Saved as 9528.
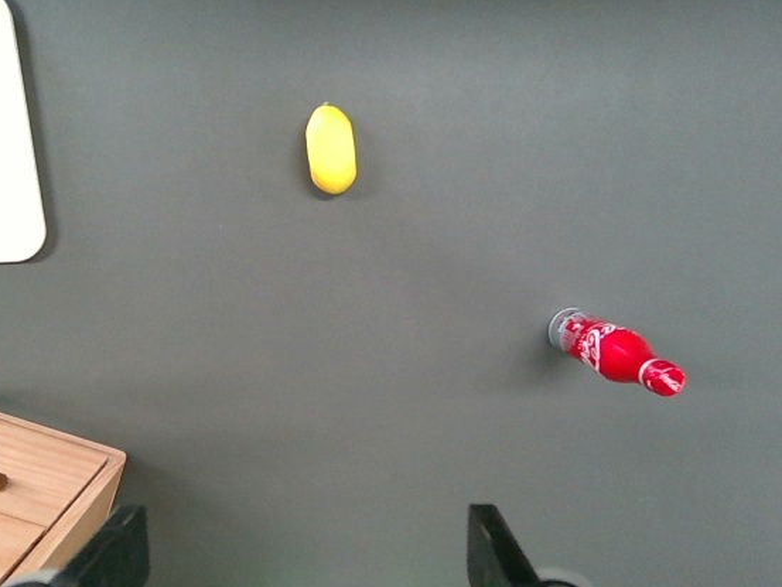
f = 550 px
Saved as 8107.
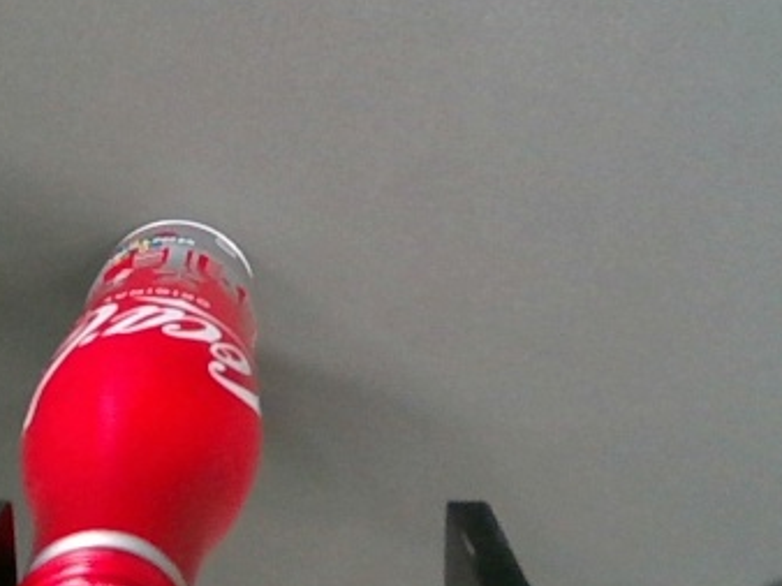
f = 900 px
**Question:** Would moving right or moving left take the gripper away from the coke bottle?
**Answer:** Right.

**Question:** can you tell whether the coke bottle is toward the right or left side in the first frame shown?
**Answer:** Right.

